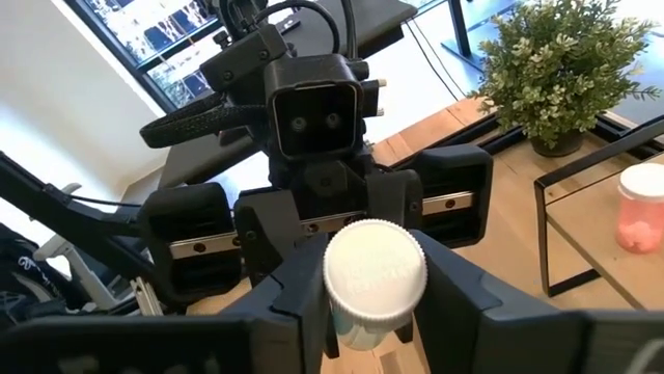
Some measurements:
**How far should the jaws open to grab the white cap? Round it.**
Around 1 in.

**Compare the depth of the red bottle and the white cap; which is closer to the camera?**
The white cap.

